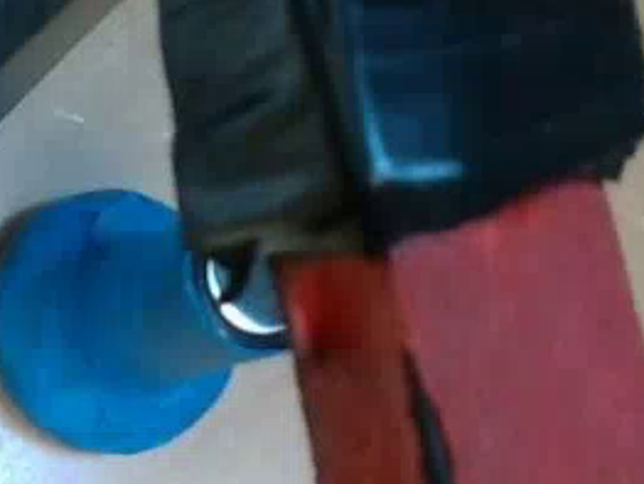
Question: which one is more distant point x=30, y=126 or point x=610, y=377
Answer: Point x=30, y=126

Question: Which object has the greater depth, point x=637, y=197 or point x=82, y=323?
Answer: Point x=637, y=197

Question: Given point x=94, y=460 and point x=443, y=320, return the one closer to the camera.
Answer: Point x=443, y=320

